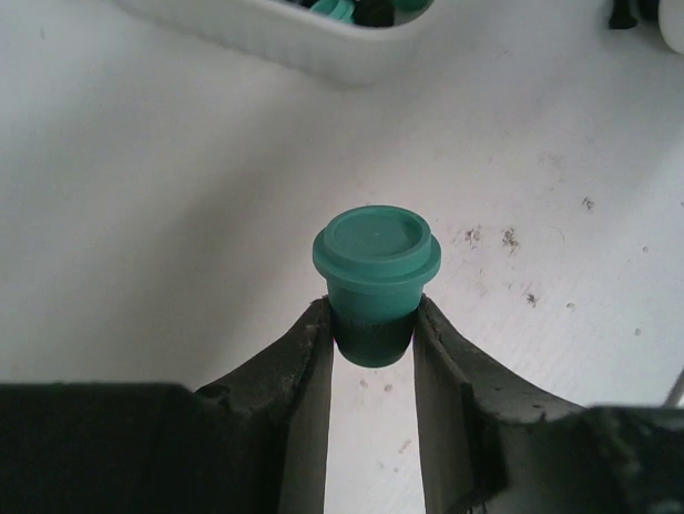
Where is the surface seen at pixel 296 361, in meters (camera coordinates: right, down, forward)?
(-0.010, 0.023, 0.097)

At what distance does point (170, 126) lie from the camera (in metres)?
0.289

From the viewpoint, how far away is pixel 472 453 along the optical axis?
67mm

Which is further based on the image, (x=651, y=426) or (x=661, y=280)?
(x=661, y=280)

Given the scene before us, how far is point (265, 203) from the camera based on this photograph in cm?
28.1

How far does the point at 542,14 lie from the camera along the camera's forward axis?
343 millimetres

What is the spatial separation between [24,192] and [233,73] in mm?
153

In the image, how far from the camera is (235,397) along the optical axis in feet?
0.251

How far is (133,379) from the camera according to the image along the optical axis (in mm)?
248

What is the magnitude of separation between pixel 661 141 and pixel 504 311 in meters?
0.186

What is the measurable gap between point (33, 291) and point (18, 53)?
0.538 feet

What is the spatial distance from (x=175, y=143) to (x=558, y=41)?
0.299 meters

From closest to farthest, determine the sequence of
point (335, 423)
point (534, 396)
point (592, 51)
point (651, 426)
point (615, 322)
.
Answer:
point (651, 426)
point (534, 396)
point (335, 423)
point (615, 322)
point (592, 51)

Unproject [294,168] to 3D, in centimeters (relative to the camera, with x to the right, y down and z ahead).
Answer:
(-3.2, -5.9, 28.9)

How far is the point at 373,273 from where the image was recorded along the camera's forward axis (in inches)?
4.59

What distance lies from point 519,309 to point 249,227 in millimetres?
180

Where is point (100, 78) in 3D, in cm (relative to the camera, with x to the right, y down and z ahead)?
(-16.3, -12.0, 29.2)

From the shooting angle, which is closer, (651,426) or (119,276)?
(651,426)

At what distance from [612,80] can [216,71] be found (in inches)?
11.68

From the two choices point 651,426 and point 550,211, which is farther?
point 550,211

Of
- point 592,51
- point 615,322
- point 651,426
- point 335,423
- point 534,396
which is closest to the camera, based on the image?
point 651,426

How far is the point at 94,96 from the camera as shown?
0.288 meters

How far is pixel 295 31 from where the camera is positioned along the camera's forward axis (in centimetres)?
25.6
